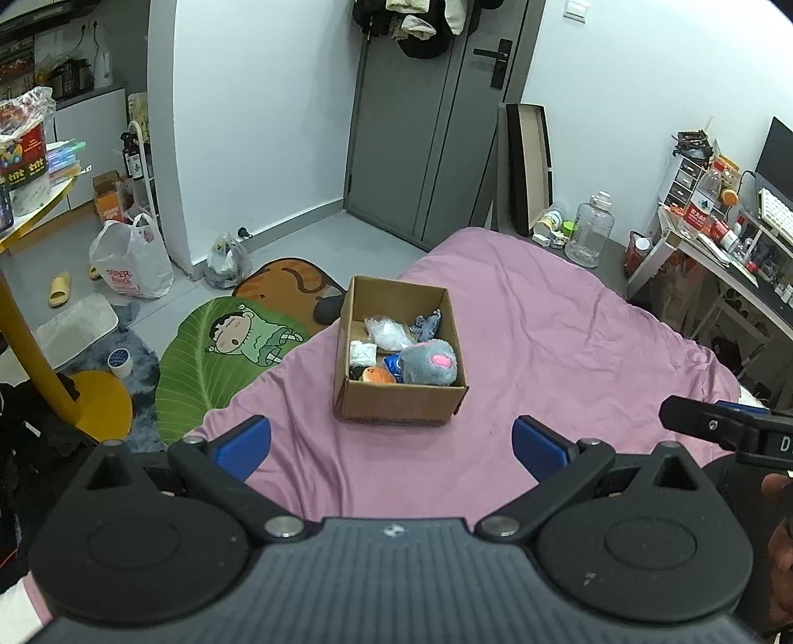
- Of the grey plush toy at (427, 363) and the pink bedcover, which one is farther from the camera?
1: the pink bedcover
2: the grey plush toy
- 1: the pink bedcover
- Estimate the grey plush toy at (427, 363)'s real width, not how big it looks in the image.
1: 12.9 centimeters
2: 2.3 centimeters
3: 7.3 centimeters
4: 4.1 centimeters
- 3: 7.3 centimeters
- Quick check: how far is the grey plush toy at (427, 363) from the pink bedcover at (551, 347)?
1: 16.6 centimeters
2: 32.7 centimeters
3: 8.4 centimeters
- 2: 32.7 centimeters
